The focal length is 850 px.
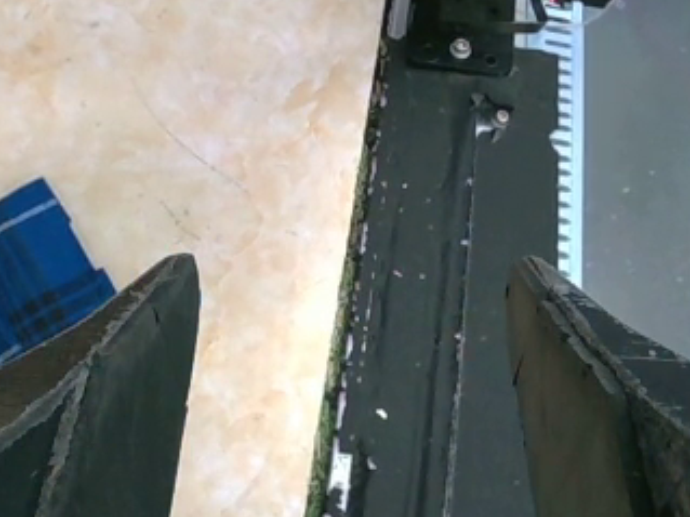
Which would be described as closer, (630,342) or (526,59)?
(630,342)

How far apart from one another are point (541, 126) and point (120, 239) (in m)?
0.26

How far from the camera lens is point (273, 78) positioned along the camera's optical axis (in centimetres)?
52.1

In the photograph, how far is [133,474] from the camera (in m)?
0.11

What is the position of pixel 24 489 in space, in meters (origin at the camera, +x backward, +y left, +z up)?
(-0.076, 0.028, -0.020)

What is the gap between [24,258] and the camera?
0.45 metres

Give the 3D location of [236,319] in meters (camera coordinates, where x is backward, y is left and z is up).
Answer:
(-0.462, 0.058, -0.032)

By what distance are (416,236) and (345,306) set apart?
58 mm

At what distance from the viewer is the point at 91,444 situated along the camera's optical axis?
0.309 feet

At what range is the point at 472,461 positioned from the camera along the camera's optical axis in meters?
0.44

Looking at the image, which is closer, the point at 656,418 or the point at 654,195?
the point at 656,418

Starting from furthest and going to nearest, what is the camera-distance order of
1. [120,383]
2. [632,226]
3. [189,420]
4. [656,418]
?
[632,226] > [189,420] > [120,383] > [656,418]

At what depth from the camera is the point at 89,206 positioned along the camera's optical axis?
0.48m

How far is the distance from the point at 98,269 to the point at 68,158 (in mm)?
78

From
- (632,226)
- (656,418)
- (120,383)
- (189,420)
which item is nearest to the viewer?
(656,418)

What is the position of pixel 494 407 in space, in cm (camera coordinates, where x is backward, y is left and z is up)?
(-45.4, -7.8, -7.8)

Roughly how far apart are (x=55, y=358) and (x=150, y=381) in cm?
2.0

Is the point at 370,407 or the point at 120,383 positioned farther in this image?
the point at 370,407

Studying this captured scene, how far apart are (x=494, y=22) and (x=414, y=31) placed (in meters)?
0.05

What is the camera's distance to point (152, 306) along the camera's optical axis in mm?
121

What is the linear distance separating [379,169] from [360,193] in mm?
18

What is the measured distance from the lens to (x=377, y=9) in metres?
0.55

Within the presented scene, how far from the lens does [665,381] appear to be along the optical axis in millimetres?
92
